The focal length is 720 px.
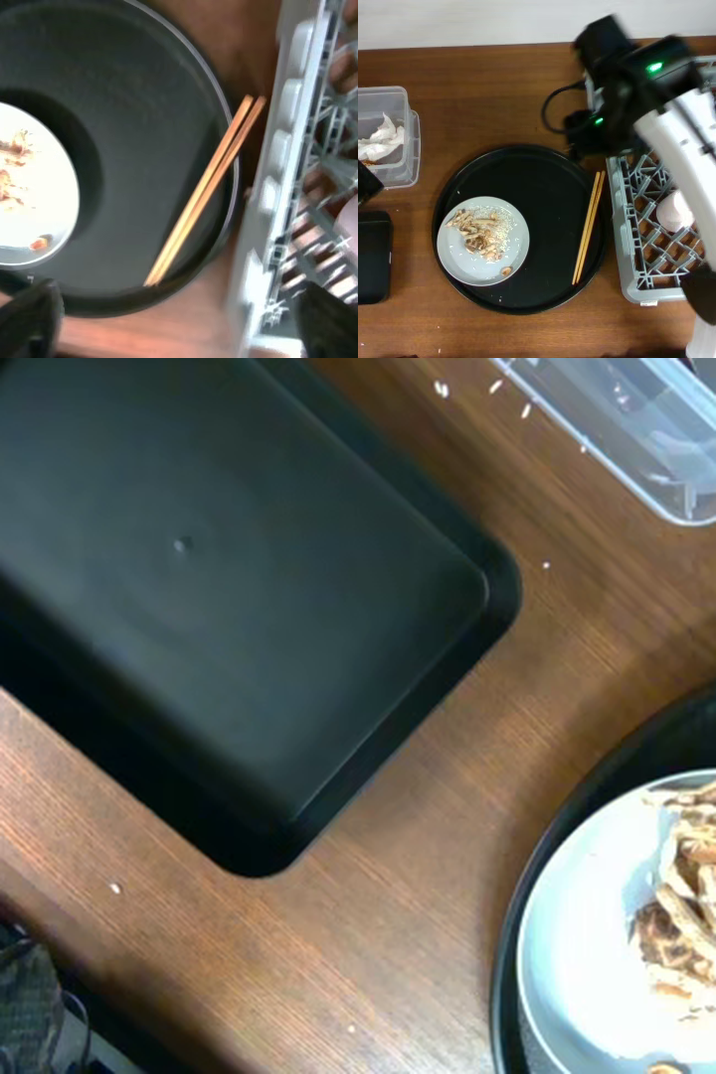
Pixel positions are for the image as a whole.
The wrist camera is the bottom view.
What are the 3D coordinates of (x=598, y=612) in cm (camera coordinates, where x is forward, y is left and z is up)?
(33.0, -11.3, 4.9)

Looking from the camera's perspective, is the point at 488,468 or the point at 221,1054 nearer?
the point at 488,468

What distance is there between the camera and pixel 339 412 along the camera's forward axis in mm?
320

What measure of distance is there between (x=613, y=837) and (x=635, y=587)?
4.73 inches

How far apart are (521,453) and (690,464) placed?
75 millimetres

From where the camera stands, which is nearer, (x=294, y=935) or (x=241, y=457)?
(x=241, y=457)

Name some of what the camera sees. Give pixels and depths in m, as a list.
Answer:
- plate (588, 985): 0.356 m
- black bin (181, 568): 0.344 m

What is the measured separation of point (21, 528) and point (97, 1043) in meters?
0.254

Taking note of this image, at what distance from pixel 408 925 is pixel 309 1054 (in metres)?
0.093

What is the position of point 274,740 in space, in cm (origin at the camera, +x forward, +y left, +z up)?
(35.4, 4.0, -1.2)

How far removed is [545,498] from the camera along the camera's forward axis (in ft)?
1.060

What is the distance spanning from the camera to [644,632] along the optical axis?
329 millimetres

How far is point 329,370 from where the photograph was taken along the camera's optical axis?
323mm

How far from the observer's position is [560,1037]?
1.173 ft

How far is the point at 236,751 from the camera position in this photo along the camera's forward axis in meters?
0.357

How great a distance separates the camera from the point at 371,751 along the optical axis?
13.66 inches

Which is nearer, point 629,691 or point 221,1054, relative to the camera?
point 629,691

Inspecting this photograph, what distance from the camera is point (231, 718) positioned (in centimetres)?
35.4
